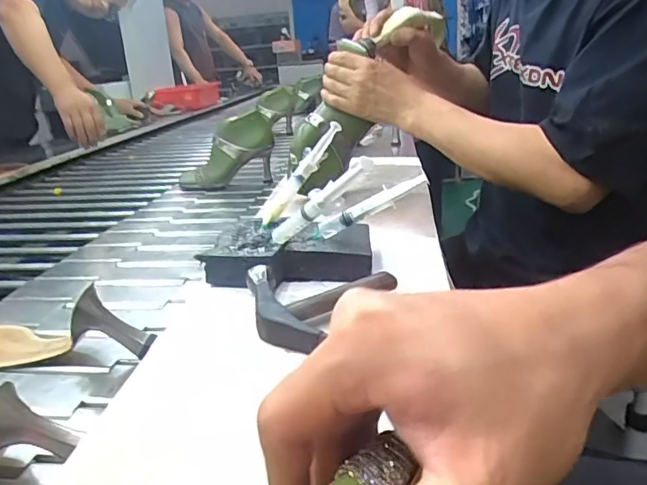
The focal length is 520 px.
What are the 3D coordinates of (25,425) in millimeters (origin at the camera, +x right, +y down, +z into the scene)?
(-208, 128, 367)

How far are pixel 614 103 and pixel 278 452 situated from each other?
22.65 inches

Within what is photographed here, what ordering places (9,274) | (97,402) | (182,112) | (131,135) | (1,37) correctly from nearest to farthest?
(97,402) → (9,274) → (1,37) → (131,135) → (182,112)

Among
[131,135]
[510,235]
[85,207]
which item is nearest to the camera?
[510,235]

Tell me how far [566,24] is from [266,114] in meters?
1.34

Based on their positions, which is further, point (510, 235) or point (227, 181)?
point (227, 181)

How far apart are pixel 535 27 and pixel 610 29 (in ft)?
0.45

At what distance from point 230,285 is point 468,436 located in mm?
391

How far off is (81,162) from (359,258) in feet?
4.16

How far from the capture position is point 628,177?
620 millimetres

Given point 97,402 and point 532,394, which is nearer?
point 532,394

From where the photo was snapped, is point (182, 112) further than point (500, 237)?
Yes

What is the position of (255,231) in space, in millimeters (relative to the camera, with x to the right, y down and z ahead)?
(-76, -12, 591)

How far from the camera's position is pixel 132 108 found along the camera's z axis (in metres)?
2.21

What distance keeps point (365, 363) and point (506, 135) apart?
544 millimetres

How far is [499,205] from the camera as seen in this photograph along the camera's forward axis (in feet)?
2.78

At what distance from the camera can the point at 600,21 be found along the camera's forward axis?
2.022ft

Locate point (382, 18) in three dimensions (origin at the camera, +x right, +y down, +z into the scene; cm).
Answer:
(8.5, -32.6, 76.3)

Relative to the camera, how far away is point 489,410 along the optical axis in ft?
0.54

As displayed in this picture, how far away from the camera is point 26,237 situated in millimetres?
931

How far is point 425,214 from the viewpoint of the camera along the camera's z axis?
2.365ft

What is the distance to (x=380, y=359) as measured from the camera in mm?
172

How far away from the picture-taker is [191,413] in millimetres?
402
